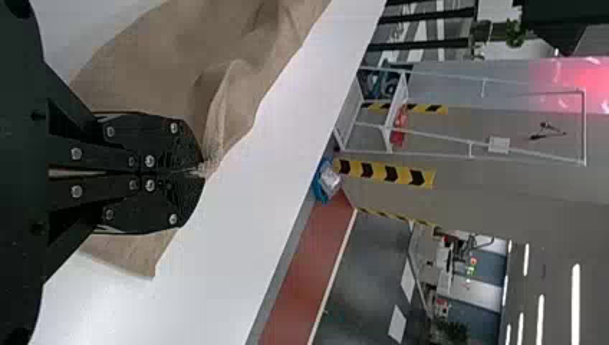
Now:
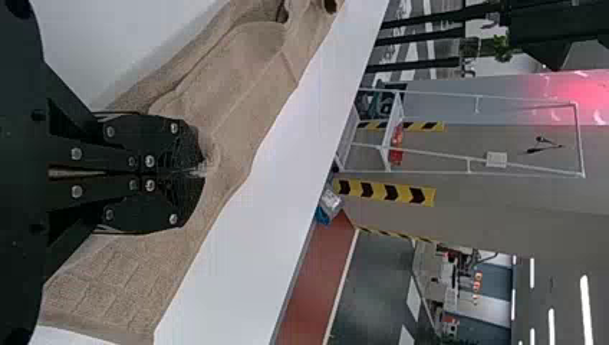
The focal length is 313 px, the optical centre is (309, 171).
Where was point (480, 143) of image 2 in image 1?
[484, 127]
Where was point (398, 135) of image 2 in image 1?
[401, 117]
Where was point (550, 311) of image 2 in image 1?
[541, 297]
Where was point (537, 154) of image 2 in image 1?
[541, 141]
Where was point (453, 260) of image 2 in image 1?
[449, 245]
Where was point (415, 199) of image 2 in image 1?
[415, 181]
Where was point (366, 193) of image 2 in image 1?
[367, 173]
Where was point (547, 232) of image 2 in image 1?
[544, 219]
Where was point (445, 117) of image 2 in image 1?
[450, 100]
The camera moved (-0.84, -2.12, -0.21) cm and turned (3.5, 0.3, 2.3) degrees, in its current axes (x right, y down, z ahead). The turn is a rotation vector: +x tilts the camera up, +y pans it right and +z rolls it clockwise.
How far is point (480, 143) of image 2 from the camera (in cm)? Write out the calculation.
Same point in image 1: (484, 127)
Lens distortion: small
Corrected for the turn = (484, 127) rotated by (-3.5, -0.3, -2.3) degrees = (479, 140)
Shift in y = 140 − 143 = -3 px, too small to triangulate
Depth ≈ 226.8 cm
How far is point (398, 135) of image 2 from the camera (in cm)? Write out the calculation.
Same point in image 1: (401, 117)
Lens distortion: small
Corrected for the turn = (401, 117) rotated by (-3.5, -0.3, -2.3) degrees = (397, 133)
Shift in y = 133 − 135 = -2 px, too small to triangulate
Depth ≈ 231.0 cm
